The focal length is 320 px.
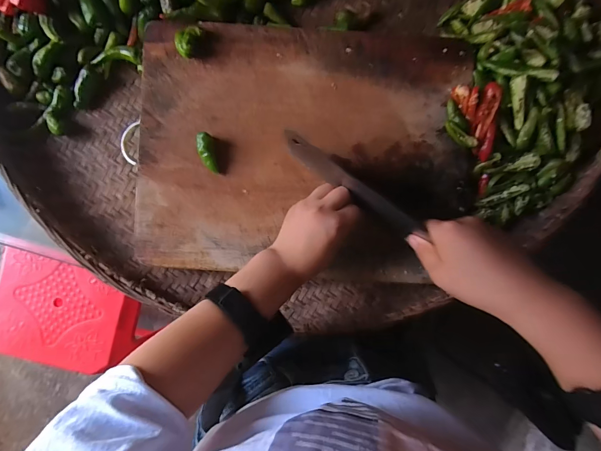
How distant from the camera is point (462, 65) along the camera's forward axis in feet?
1.245

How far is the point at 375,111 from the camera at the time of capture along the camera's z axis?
384 mm

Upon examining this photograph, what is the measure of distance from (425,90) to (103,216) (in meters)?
0.431

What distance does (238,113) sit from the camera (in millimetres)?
386

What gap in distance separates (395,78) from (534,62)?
0.491 feet

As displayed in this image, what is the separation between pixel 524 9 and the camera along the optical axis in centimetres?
37.7

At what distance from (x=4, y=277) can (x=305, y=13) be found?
0.786 metres

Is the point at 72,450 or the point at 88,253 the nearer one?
the point at 72,450

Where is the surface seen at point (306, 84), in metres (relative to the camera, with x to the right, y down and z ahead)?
(0.007, -0.169, 0.384)

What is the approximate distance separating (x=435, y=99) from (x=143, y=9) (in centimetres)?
35.8

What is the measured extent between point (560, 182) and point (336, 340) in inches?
12.92

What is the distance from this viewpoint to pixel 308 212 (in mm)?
321

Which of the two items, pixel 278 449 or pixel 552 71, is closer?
pixel 278 449

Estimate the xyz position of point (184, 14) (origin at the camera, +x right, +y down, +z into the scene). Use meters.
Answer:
(-0.133, -0.243, 0.368)

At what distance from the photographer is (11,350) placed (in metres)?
0.685

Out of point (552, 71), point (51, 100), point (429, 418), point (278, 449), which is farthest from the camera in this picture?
point (51, 100)

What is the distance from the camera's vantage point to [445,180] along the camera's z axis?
38.7 centimetres

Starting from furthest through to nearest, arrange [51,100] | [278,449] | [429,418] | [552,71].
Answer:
[51,100], [552,71], [429,418], [278,449]

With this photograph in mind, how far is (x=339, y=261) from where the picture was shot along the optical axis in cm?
39.3

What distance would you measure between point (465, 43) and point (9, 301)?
94.7 centimetres

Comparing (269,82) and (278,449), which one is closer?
(278,449)

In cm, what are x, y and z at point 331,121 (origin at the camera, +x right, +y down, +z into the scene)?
(3.7, -12.6, 38.6)

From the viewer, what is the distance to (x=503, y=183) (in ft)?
1.282
